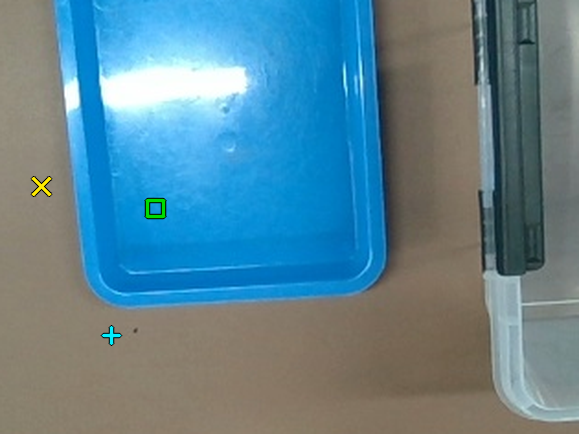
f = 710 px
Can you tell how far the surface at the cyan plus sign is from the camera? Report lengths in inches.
25.9 inches
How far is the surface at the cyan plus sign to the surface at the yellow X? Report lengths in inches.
5.9 inches
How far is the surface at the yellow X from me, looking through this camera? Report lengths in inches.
25.4 inches
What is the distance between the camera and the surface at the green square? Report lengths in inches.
25.3 inches
